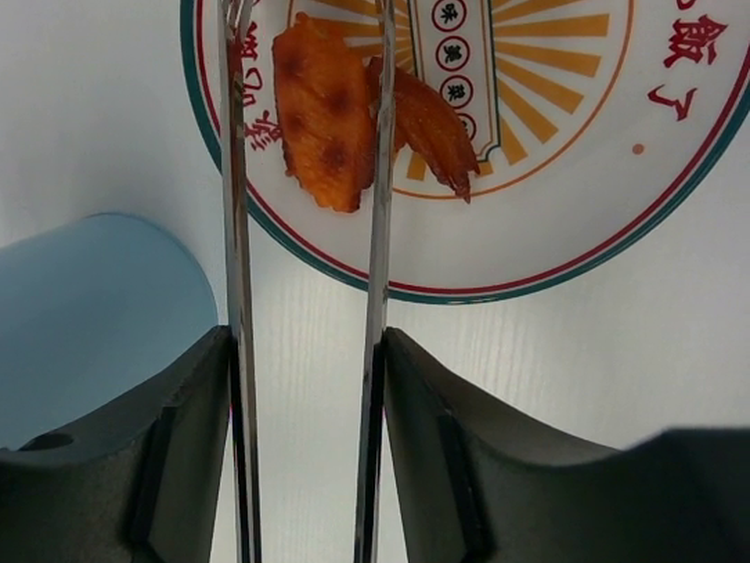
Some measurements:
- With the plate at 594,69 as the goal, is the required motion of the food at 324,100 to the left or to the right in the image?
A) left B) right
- B
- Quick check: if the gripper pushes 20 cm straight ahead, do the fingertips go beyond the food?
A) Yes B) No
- A
